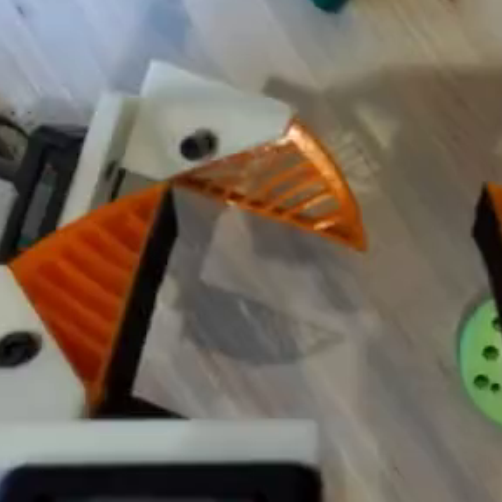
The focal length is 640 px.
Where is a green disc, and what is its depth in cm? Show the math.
Position in the image: (483, 354)
Edge pixels: (472, 316), (497, 423)
Apparent size = sqrt((497 - 472)^2 + (423 - 316)^2) = 110 px
Physical size ≈ 6.8 cm
Distance from the camera = focal length * physical size / apparent size = 640 * 6.8 / 110 = 39.6 cm
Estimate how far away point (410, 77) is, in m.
0.382
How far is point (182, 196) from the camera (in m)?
0.411
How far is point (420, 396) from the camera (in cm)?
41.2
